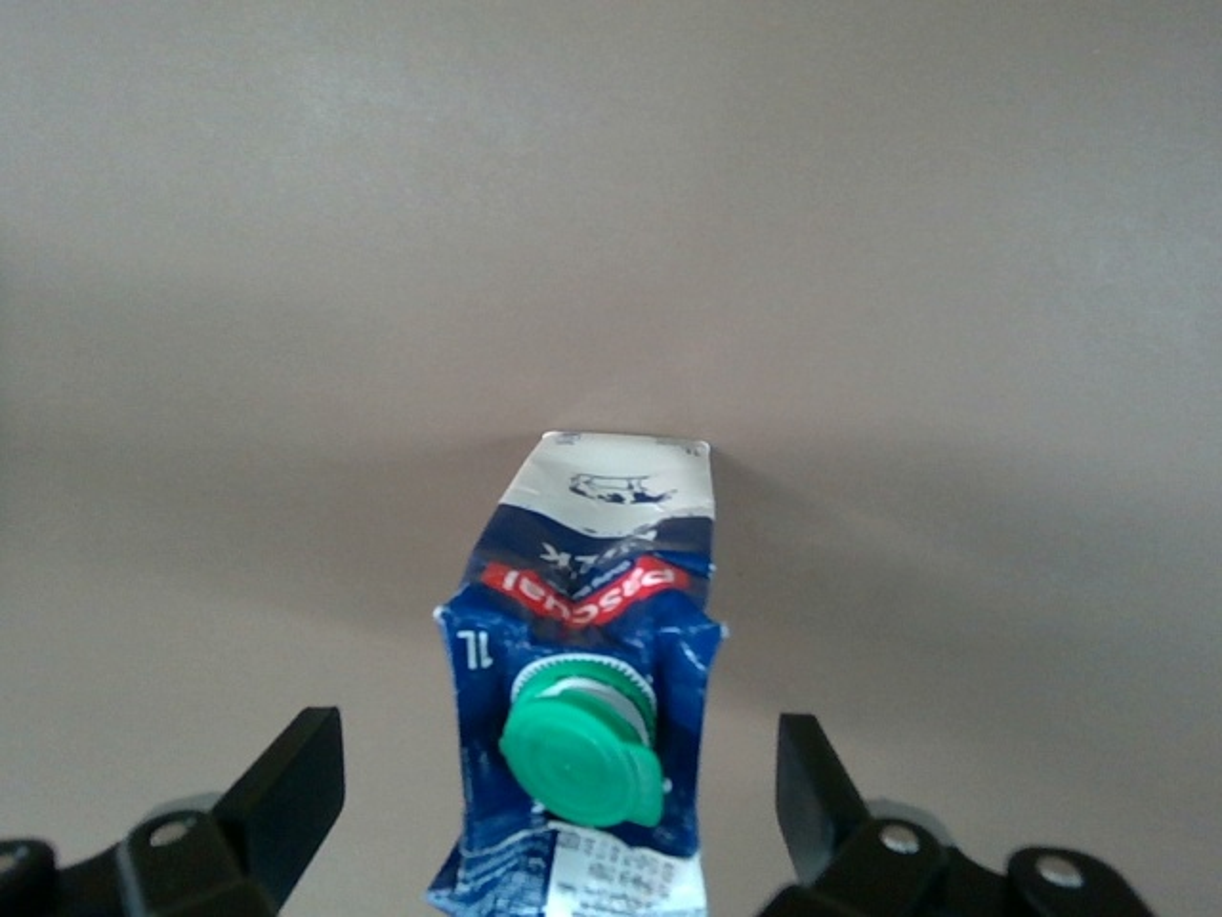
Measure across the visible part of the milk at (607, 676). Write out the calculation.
Real size: about 5.4 cm
Endpoints: (451, 672), (709, 679)
Size in pixels = sqrt((709 - 451)^2 + (679 - 672)^2) = 258 px
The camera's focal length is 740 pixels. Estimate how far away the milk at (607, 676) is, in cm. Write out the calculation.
Distance from the camera = focal length * real size / size in pixels = 740 * 5.4 / 258 = 15.5 cm
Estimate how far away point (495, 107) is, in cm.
30.3
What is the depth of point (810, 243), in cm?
30.5
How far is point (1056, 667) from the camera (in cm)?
34.0
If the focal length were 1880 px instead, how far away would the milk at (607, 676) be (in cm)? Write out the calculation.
Distance from the camera = focal length * real size / size in pixels = 1880 * 5.4 / 258 = 39.3 cm
